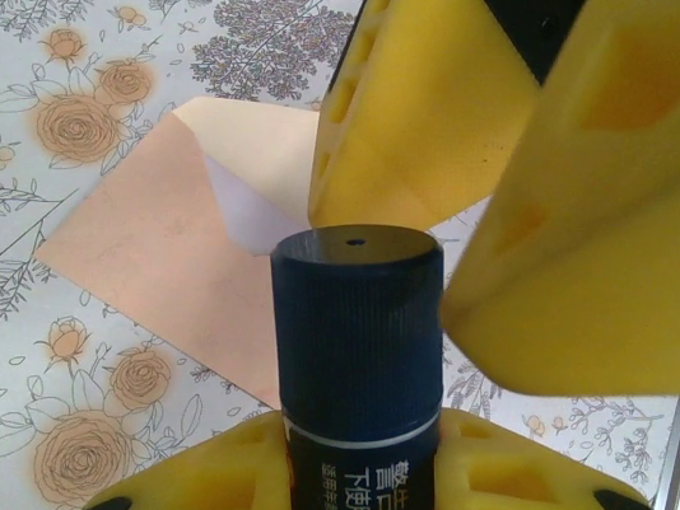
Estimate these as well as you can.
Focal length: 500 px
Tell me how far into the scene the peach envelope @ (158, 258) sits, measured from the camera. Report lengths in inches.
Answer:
Maybe 10.5 inches.
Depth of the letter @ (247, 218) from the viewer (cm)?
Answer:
Close to 29.2 centimetres.
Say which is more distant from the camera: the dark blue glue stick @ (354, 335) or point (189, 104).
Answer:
Point (189, 104) is further.
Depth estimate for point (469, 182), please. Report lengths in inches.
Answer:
The camera is 4.3 inches from point (469, 182).
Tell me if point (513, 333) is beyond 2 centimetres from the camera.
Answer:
Yes.
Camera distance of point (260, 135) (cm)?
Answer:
Roughly 31.6 centimetres from the viewpoint.
